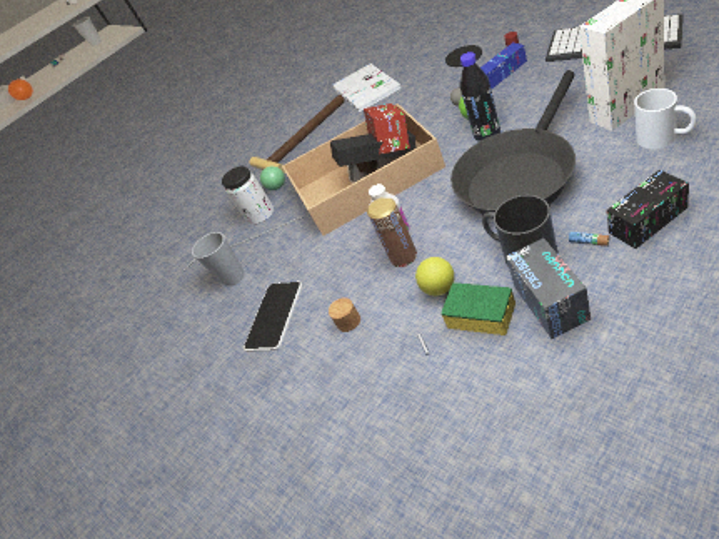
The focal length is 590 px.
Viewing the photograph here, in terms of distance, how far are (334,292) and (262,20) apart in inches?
60.17

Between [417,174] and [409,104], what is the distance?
0.323 m

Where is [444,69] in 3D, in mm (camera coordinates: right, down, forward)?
(225, -529, 1524)

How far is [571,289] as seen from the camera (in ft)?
2.682

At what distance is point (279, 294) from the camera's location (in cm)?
114.9

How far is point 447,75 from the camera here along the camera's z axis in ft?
4.904

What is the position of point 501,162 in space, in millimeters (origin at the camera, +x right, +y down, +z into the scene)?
(292, -220, 1178)

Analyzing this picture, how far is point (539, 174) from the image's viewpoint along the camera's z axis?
1.113 metres

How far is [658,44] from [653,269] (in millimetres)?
486

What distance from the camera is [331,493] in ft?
2.753

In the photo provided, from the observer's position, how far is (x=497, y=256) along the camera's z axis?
3.337ft

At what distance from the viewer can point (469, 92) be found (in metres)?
1.172

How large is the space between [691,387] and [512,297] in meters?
0.286

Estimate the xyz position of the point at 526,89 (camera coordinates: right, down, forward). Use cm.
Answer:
(39.0, -42.1, 132.9)

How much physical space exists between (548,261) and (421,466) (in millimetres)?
352

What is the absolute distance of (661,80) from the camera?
112.5 cm

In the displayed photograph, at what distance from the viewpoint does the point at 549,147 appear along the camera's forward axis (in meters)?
1.129
